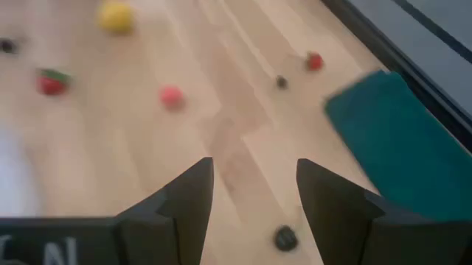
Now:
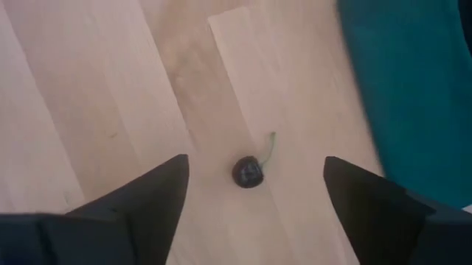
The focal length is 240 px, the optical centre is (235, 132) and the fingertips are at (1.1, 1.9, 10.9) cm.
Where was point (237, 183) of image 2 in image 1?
[279, 248]
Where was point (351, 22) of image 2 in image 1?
[338, 118]
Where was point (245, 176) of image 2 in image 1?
[284, 242]
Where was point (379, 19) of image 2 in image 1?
[358, 112]
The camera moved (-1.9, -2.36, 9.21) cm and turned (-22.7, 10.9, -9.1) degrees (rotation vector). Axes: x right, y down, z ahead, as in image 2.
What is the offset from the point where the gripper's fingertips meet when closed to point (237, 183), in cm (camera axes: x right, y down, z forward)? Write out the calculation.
Same point in image 1: (279, 248)
Lens distortion: small
Corrected for the turn = (279, 248) rotated by (22.7, -10.9, 9.1) degrees = (221, 146)
Parallax in y = 146 − 183 = -37 px
Pixels from centre = 146 − 132 = 14 px
Depth = (focal length × move down − pixels from centre × move ahead) / parallax = (240 × (-2.36) − 14 × 9.21) / (-37) = (-566.4 − 128.94) / (-37) = -695.34 / (-37) = 18.8 cm
Right of the camera = (x − centre x) × depth / focal length = (237 − 235) × 18.8 / 240 = 0.2 cm
Down from the camera = (y − centre y) × depth / focal length = (183 − 132) × 18.8 / 240 = 4.0 cm
From the fingertips = (right, down, depth) − fingertips = (0.2, 4.0, 18.8) − (1.1, 1.9, 10.9) = (-0.9, 2.1, 7.9) cm
If I closed now, would that point be between the fingertips? no
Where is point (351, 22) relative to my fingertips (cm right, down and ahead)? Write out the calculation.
Same point in image 1: (338, 118)
Lens distortion: small
Corrected for the turn = (338, 118) rotated by (22.7, -10.9, 9.1) degrees = (303, 34)
Parallax in x = 303 − 351 = -48 px
Pixels from centre = 303 − 235 = 68 px
Depth = (focal length × move right − pixels from centre × move ahead) / parallax = (240 × (-1.9) − 68 × 9.21) / (-48) = (-456 − 626.28) / (-48) = -1082.28 / (-48) = 22.5 cm
Right of the camera ≈ 11.0 cm
Down from the camera ≈ -10.4 cm
From the fingertips = (right, down, depth) − fingertips = (11.0, -10.4, 22.5) − (1.1, 1.9, 10.9) = (9.9, -12.3, 11.6) cm
If I closed now, would that point be between the fingertips? no
